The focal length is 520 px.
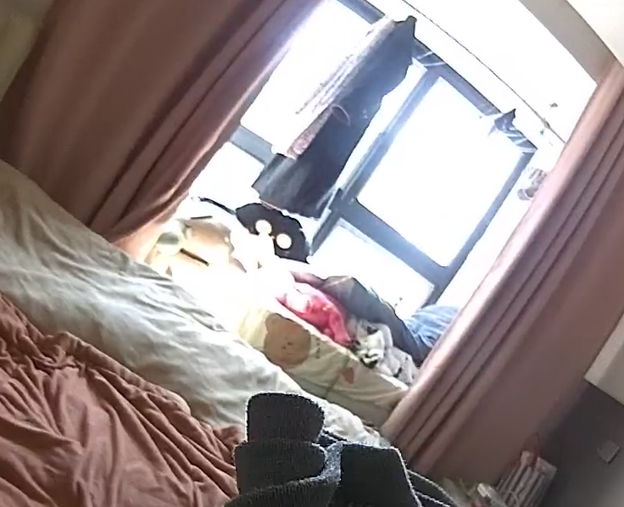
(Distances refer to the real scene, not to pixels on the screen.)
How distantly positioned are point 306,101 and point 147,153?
760mm

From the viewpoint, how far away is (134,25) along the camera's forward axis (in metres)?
1.412

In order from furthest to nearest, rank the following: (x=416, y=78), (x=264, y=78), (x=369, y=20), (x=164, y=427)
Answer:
(x=416, y=78) → (x=369, y=20) → (x=264, y=78) → (x=164, y=427)

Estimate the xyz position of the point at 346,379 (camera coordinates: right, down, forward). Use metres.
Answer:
(0.127, 0.453, 1.849)

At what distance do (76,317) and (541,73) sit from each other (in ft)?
7.269

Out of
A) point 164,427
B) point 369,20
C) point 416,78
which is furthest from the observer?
point 416,78

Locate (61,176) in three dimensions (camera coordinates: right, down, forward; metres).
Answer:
(-0.734, -0.265, 1.434)

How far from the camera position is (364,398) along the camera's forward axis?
6.143 feet

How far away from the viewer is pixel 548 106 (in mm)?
2361

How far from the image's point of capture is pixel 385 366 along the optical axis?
197.8 cm

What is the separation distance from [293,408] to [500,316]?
6.078ft

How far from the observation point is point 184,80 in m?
1.501

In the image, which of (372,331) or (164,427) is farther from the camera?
(372,331)

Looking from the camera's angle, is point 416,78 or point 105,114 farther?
point 416,78

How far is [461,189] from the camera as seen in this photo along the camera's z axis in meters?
2.705

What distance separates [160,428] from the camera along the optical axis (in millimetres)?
919

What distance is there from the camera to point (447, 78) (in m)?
2.493

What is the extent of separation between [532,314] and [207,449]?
1.351m

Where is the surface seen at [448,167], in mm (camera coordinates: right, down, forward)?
(706, -474, 2664)

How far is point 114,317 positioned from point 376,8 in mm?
1805

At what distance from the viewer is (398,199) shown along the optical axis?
2.646 m

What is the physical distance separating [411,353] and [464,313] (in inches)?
15.71

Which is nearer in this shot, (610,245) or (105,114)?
(105,114)
